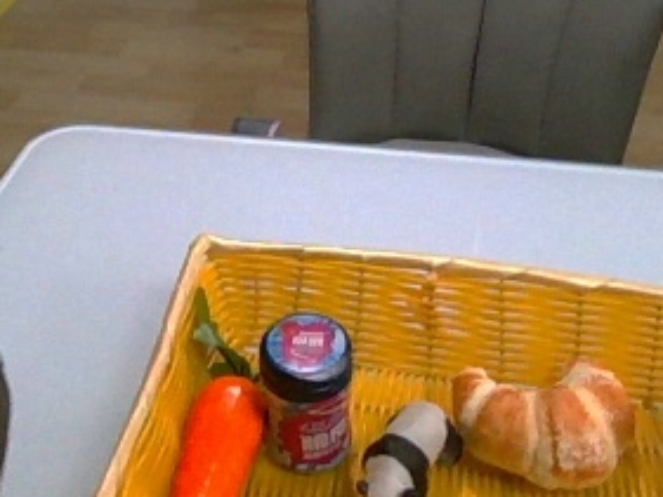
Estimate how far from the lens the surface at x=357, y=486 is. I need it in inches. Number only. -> 19
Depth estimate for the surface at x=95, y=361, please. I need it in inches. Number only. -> 24
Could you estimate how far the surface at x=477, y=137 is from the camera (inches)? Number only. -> 44
